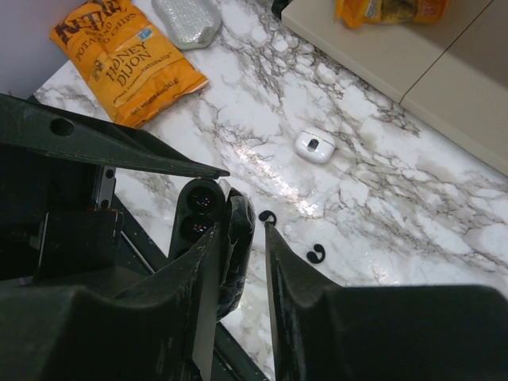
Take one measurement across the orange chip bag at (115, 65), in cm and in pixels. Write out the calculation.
True size ≈ 15.5 cm
Edge pixels: (88, 86), (160, 32)
Size in the image = sqrt((160 - 88)^2 + (86 - 32)^2) = 90 px
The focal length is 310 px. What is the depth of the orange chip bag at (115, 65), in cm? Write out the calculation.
Depth = focal length * true size / size in the image = 310 * 15.5 / 90 = 53.4 cm
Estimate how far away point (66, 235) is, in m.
0.18
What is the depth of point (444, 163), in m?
0.42
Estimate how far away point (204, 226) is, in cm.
15.5
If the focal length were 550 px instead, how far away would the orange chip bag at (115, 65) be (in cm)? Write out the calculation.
Depth = focal length * true size / size in the image = 550 * 15.5 / 90 = 94.7 cm
